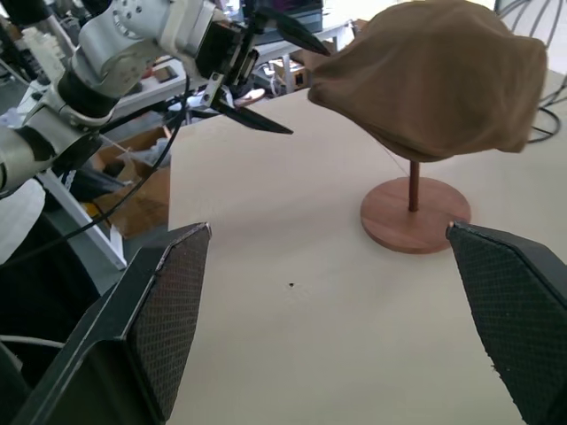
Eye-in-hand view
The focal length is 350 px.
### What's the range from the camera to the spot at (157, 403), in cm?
Depth: 6.4 cm.

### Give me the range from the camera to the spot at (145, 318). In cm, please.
Around 6.2 cm.

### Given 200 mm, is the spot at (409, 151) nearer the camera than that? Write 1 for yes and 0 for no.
0

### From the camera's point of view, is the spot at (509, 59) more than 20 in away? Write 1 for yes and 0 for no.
0

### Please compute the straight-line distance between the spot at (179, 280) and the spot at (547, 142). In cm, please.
Looks like 64.3 cm.

